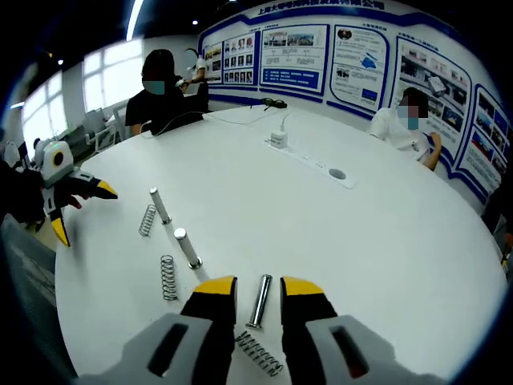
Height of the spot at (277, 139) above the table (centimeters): 2.7
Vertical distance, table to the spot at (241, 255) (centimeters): 0.0
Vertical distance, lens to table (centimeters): 17.2
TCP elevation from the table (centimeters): 4.4
